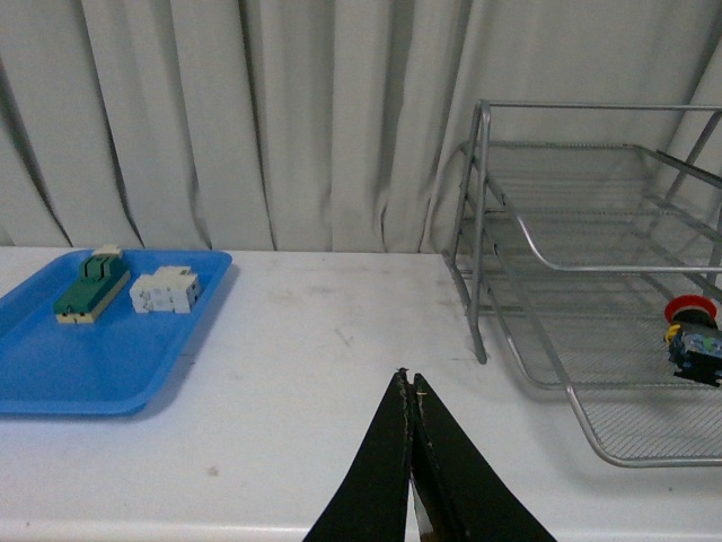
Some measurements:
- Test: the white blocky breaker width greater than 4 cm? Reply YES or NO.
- YES
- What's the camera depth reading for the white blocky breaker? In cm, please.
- Around 57.4 cm
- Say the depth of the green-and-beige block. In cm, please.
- Around 59.0 cm
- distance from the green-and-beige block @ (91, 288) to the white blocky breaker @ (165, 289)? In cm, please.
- Around 10.6 cm
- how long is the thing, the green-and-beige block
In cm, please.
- Around 12.3 cm
